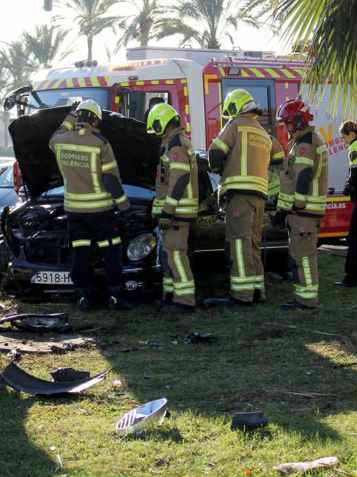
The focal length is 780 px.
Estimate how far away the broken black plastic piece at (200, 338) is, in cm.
650.0
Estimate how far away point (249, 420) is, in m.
4.25
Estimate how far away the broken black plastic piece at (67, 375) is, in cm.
514.5
